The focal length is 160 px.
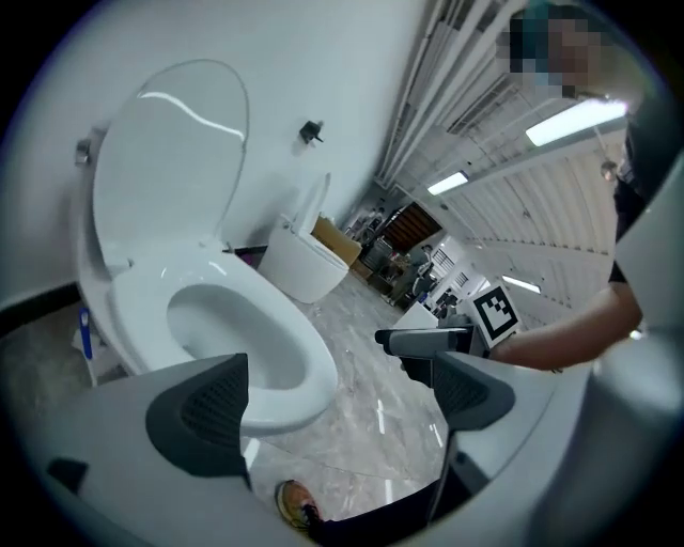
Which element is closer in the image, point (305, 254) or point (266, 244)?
point (305, 254)

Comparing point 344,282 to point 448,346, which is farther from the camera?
point 344,282

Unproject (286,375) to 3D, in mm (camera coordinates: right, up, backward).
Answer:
(-137, -233, -328)

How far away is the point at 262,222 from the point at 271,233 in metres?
0.22

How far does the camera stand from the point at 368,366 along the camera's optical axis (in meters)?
1.15

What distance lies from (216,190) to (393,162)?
3657 millimetres

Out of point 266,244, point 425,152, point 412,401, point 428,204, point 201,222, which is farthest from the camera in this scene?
point 428,204

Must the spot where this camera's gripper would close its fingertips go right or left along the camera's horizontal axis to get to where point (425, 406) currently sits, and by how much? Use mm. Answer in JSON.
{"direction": "right", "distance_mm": 694}

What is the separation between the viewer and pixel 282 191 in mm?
1181

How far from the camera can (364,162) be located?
2.54m

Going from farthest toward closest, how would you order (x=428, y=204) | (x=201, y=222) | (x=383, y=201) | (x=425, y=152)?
(x=383, y=201)
(x=428, y=204)
(x=425, y=152)
(x=201, y=222)

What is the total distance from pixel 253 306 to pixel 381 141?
324.8 centimetres

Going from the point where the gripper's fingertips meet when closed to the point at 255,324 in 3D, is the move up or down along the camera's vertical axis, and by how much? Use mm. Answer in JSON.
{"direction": "down", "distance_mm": 73}

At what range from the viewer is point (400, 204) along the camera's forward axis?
4750 millimetres

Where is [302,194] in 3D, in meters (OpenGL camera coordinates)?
(-0.447, 0.839, -1.546)

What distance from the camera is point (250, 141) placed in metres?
0.58

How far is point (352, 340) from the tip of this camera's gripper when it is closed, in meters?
1.34

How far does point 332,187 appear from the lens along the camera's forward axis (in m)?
2.15

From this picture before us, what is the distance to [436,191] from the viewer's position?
2.92m

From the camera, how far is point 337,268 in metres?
1.24

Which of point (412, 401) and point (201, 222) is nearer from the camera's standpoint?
point (201, 222)

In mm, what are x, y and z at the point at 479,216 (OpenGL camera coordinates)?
(2996, 1335, -2905)

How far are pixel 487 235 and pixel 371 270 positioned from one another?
320.0 centimetres

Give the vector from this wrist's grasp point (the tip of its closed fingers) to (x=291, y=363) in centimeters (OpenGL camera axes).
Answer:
(-13.4, -15.0, -22.4)

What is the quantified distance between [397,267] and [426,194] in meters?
2.09

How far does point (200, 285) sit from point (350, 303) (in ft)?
6.03

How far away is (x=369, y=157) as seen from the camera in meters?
2.53
